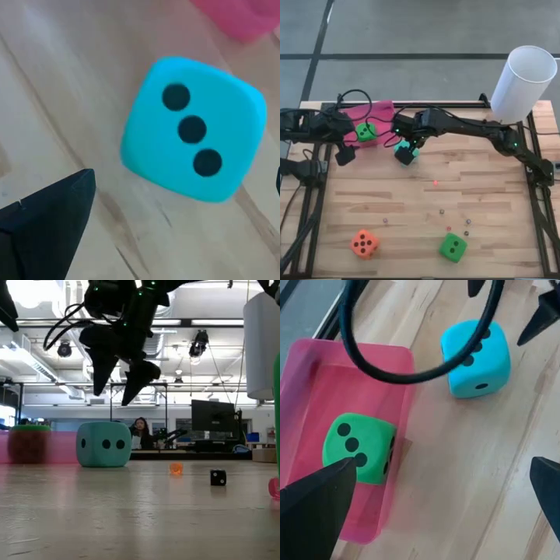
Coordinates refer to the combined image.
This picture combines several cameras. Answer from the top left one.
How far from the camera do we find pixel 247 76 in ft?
0.711

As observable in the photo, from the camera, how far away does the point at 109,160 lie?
24.1 cm

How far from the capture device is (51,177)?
252mm

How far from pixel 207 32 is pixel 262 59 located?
2.17 inches

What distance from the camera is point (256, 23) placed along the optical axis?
0.519ft

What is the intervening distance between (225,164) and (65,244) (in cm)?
9.9

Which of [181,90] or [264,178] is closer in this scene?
[181,90]

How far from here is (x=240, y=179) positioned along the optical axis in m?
0.149

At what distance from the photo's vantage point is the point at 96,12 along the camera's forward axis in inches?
9.43

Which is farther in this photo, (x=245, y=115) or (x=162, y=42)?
(x=162, y=42)

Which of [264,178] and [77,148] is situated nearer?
[264,178]

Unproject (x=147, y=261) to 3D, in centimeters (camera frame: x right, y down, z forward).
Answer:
(0.7, 11.4, 23.8)

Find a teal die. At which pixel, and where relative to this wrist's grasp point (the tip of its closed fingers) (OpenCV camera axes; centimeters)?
[192,140], offset (0.9, -1.7, 4.2)

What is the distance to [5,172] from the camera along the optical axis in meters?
0.260

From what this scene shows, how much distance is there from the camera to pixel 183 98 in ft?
0.490

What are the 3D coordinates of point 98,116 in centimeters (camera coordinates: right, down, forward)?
(-3.7, -2.2, 24.2)

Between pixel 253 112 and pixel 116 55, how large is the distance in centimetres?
14.2

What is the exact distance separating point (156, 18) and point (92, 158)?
14.2cm
